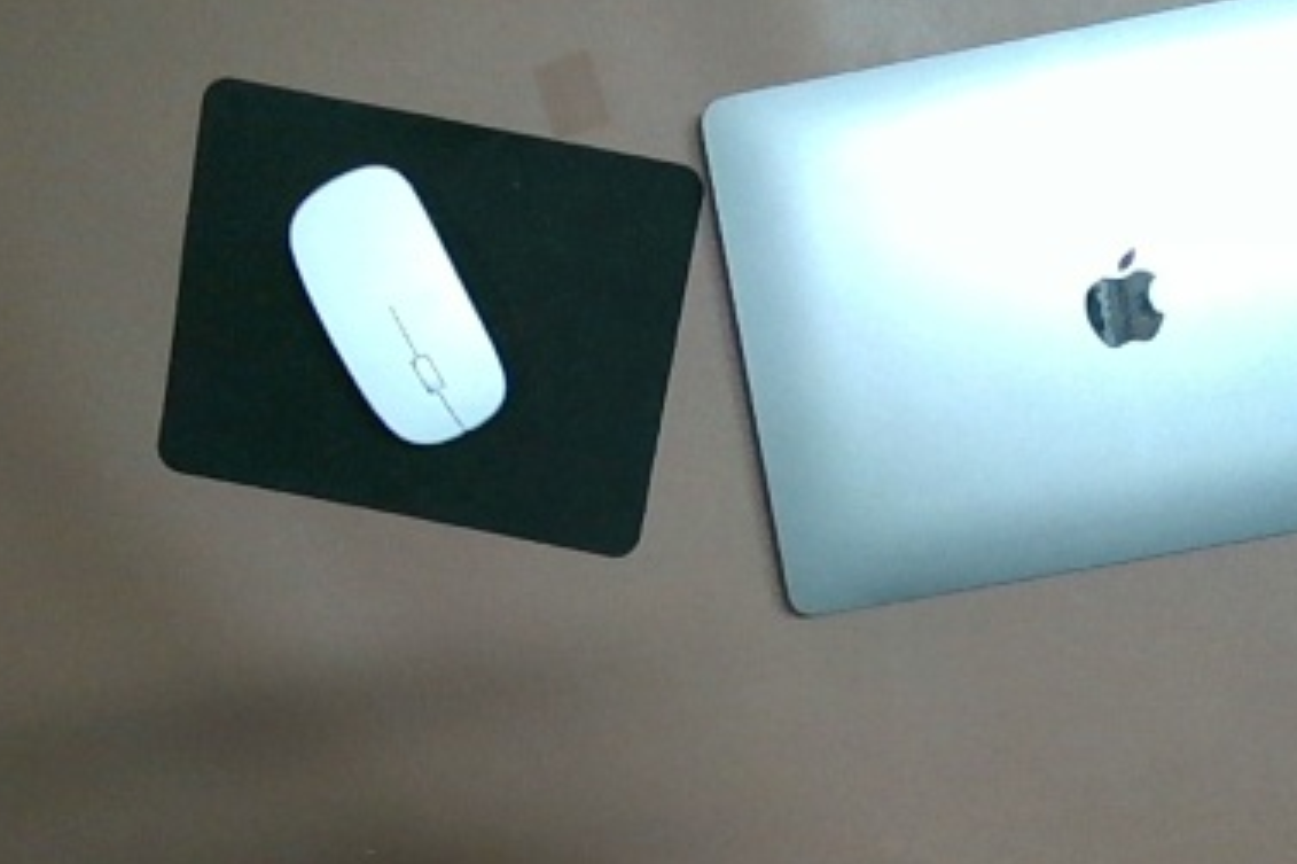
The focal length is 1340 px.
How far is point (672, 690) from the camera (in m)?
0.570
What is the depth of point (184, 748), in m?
0.583
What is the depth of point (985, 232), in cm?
52.7
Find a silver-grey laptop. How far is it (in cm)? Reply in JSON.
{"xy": [1147, 283], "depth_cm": 52.8}
